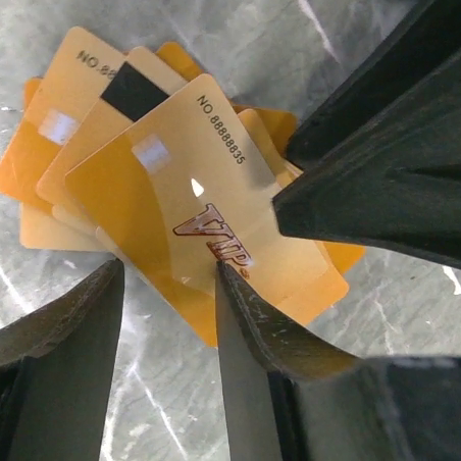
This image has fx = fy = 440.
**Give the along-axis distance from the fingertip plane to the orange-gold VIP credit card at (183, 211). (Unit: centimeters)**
1.0 centimeters.

